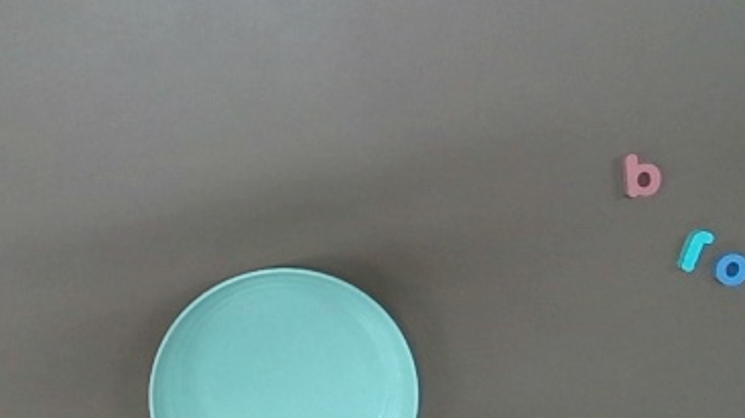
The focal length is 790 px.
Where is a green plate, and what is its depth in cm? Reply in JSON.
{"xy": [285, 378], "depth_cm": 59.4}
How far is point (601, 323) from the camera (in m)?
0.596
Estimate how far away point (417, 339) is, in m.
0.598
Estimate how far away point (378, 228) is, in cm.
58.7
